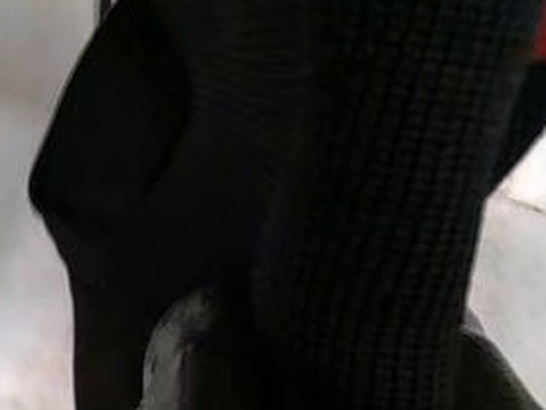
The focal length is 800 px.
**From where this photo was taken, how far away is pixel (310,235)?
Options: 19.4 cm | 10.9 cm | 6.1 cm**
6.1 cm

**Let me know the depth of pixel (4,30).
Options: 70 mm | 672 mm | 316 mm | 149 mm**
672 mm

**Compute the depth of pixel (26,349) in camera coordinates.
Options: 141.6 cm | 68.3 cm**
68.3 cm

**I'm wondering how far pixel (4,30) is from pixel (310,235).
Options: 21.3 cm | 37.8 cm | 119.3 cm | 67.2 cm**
67.2 cm

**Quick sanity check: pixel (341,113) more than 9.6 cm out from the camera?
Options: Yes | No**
No

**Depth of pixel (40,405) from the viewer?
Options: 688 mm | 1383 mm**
688 mm

